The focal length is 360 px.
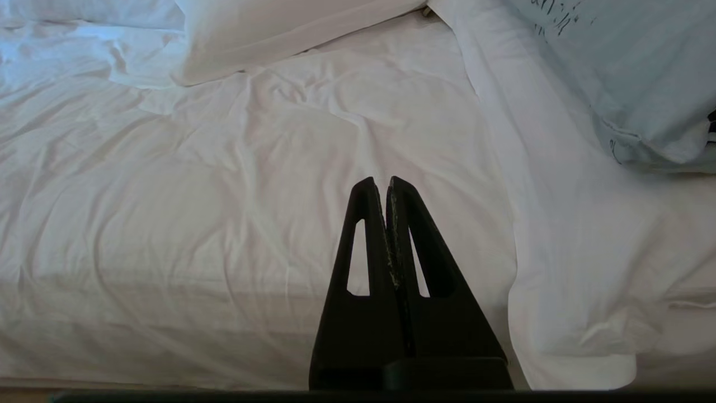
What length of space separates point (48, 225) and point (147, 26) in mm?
727

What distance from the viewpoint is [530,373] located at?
27.8cm

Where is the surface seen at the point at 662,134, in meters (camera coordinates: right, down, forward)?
(0.163, -0.038, 0.195)

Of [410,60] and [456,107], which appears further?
[410,60]

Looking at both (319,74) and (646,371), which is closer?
(646,371)

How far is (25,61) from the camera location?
0.844 m

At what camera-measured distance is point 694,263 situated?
257 mm

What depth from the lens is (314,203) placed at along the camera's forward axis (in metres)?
0.417

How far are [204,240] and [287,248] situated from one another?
0.097 metres

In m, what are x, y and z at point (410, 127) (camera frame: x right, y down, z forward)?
(0.072, -0.109, 0.518)

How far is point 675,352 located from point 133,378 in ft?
1.999

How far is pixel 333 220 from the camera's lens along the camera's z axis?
398 mm

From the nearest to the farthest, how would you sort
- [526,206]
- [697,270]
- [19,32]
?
[697,270], [526,206], [19,32]

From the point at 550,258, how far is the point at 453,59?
49.1 centimetres

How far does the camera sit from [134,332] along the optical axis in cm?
42.1

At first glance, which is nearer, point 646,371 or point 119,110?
point 646,371

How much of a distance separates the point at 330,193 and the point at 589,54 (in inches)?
10.97

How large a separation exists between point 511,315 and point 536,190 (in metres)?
0.138

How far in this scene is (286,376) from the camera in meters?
0.450

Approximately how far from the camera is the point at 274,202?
425 millimetres

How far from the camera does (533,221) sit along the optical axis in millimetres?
360

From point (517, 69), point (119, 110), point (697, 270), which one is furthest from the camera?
point (119, 110)

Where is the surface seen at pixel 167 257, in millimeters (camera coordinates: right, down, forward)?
(-209, 58, 394)
